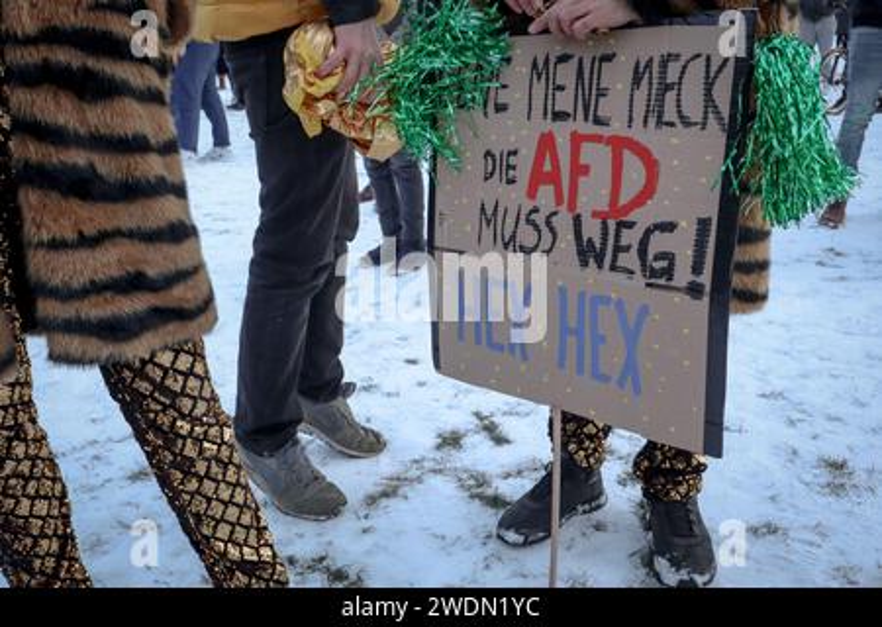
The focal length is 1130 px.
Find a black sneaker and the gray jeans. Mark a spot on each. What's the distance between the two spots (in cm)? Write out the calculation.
Black sneaker: at (539, 504), depth ≈ 231.1 cm
Gray jeans: at (291, 255), depth ≈ 228.5 cm
Gap in the image plane ≈ 72.0 cm
Depth gap = 231.1 − 228.5 = 2.6 cm
Distance = √(gap in the image plane² + depth gap²) = √(72.0² + 2.6²) = 72.0 cm
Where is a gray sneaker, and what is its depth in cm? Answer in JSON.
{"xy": [294, 482], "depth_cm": 238.7}
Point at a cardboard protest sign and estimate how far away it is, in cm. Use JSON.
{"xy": [598, 232], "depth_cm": 188.0}
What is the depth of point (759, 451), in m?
2.559
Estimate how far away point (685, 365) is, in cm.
182.6
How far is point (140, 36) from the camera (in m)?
1.708
